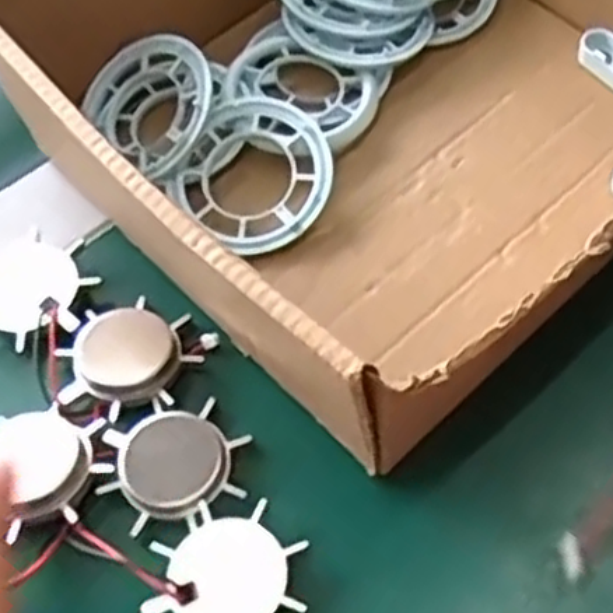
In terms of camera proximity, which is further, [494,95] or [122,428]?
[494,95]

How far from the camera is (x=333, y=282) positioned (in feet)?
1.04

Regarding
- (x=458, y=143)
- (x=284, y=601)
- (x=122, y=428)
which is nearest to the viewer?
(x=284, y=601)

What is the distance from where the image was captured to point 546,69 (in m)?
0.36

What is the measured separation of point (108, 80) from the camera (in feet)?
1.16

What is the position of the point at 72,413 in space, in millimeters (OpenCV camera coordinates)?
(-73, 34, 304)

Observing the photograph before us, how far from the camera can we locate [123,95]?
1.162 ft

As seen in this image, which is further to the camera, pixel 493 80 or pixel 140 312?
pixel 493 80

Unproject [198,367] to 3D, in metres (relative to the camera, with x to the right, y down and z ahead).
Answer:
(-0.034, 0.020, 0.308)

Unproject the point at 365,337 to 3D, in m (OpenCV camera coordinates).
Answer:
(0.020, 0.010, 0.308)

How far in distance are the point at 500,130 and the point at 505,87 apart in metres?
0.02

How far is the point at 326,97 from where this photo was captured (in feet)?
1.16

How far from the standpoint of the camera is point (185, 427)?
0.29 meters

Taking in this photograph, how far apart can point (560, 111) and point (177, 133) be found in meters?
0.14

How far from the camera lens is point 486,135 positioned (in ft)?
1.13

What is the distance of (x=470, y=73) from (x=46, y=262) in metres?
0.17

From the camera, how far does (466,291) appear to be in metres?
0.31

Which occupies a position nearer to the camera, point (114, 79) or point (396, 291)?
point (396, 291)

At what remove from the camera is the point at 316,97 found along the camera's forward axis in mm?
357

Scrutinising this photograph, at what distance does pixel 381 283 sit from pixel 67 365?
10.4cm

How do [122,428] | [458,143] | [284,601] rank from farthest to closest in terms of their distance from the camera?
[458,143], [122,428], [284,601]

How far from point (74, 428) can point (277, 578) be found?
0.08m

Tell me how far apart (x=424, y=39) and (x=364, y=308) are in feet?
0.38
